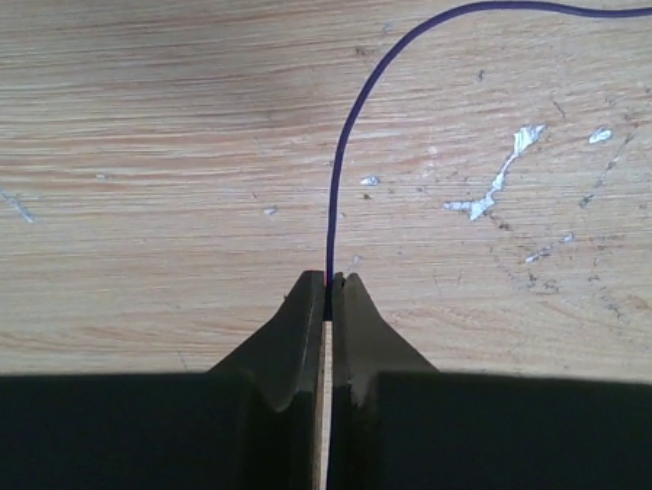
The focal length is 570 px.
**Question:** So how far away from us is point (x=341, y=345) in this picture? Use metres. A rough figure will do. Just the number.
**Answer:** 0.09

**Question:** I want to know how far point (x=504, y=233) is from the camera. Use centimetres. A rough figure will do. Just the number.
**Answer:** 21

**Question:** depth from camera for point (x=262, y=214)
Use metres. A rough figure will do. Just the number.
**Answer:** 0.20

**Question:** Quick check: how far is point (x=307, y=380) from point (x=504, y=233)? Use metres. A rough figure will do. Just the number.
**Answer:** 0.15

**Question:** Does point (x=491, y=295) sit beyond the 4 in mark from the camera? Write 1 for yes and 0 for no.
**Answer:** 1

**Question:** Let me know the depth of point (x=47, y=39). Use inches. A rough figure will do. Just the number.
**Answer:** 6

